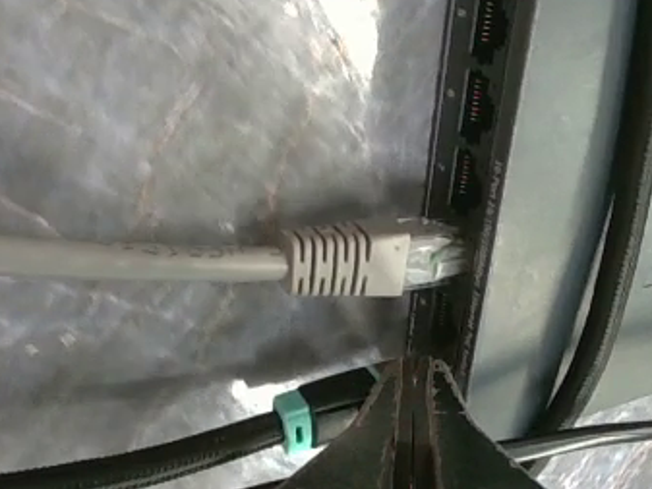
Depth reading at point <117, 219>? It's roughly 13.0cm from the lens.
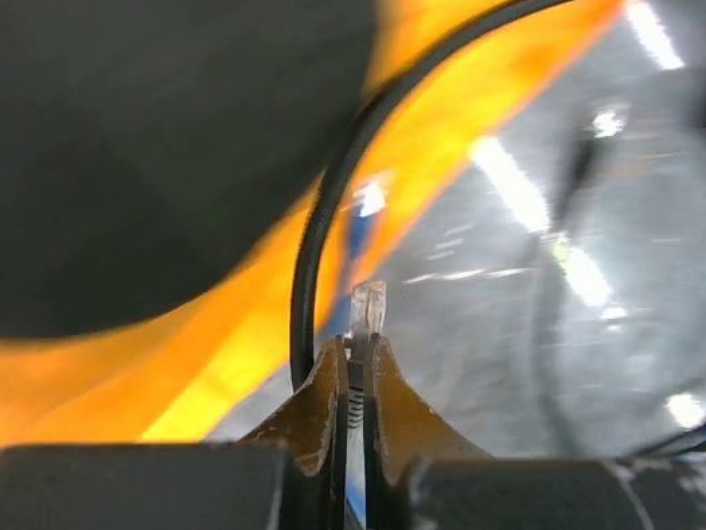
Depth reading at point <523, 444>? It's roughly 29.8cm from the lens.
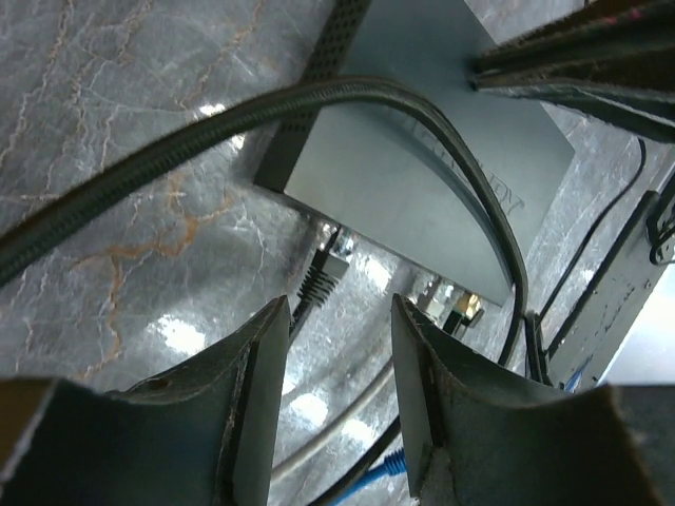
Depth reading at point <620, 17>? It's roughly 12.3cm from the lens.
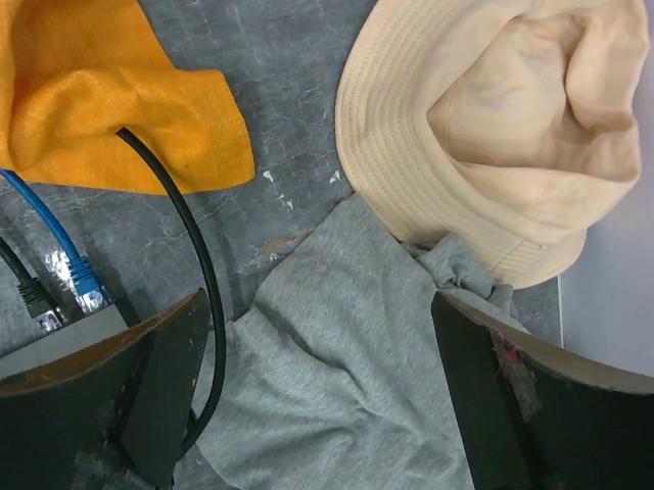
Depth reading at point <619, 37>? It's roughly 28.7cm from the lens.
